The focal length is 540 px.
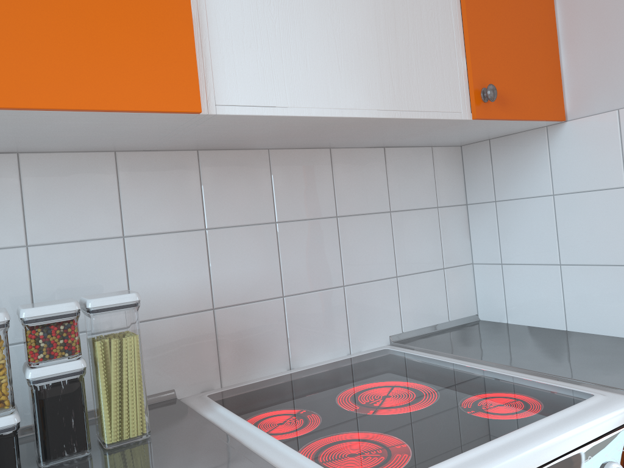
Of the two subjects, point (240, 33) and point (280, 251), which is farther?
point (280, 251)

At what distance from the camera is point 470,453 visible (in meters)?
0.78

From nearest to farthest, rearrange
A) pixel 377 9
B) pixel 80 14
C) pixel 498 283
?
1. pixel 80 14
2. pixel 377 9
3. pixel 498 283

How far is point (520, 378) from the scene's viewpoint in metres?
1.09

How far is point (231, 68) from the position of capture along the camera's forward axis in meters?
0.92

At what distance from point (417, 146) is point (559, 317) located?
2.02 ft

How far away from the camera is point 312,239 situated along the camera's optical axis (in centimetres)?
140

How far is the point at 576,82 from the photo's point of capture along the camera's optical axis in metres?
1.36

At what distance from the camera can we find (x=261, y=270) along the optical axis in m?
1.32

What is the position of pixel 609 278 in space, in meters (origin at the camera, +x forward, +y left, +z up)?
(1.33, -0.77, -0.13)

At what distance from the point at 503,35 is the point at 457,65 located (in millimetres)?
172

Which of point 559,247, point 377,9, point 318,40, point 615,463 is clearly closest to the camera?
point 615,463

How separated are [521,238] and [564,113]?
362 mm

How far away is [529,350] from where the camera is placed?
128cm

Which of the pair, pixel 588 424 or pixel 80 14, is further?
pixel 588 424

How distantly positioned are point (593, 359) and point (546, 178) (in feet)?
1.66

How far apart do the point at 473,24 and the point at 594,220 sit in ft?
1.89

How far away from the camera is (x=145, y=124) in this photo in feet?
3.03

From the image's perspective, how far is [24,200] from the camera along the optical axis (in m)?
1.06

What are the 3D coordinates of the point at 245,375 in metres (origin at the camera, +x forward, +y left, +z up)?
(1.29, 0.12, -0.35)

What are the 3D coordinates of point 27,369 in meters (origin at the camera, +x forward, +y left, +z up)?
(0.88, 0.44, -0.23)

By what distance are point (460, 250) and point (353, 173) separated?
457mm
